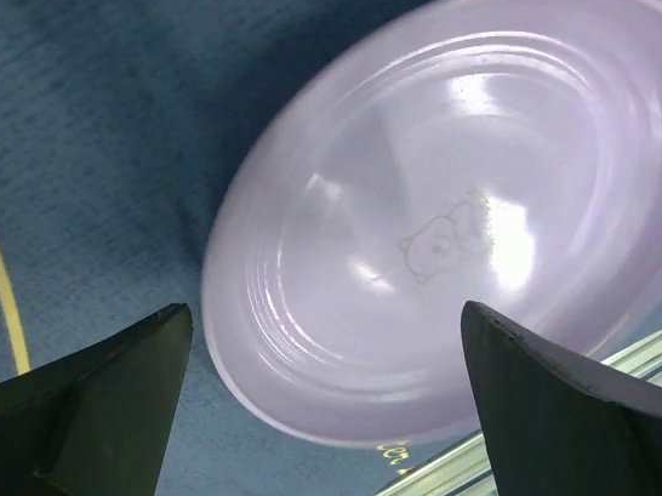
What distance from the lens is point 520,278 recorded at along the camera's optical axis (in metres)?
0.23

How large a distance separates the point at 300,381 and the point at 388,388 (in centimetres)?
5.5

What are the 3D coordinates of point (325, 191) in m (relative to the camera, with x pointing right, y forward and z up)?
(-0.002, 0.159, 0.019)

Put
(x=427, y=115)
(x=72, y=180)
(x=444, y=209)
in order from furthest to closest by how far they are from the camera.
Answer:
(x=444, y=209) → (x=427, y=115) → (x=72, y=180)

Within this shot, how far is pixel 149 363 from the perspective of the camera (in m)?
0.11

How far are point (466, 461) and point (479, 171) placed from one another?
0.854 feet

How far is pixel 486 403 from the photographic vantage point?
0.415 feet

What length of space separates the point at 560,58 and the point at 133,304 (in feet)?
0.54

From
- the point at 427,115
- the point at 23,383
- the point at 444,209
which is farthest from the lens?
the point at 444,209

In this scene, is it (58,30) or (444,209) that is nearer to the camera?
(58,30)

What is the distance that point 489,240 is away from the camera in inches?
8.14

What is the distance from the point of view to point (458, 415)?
24.0cm

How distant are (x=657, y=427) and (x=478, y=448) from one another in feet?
1.05

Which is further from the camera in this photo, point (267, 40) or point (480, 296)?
point (480, 296)

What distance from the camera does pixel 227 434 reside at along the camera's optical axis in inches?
8.79

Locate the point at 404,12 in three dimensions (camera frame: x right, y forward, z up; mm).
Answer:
(21, 136, 67)

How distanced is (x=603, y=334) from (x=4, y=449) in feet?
0.82

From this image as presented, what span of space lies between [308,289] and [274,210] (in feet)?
0.13

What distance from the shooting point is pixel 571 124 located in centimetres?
18.2

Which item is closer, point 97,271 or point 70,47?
point 70,47

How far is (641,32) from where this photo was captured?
0.15 meters

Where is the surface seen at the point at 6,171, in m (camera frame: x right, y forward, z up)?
(-0.085, 0.122, 0.020)

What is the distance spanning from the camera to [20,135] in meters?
0.12
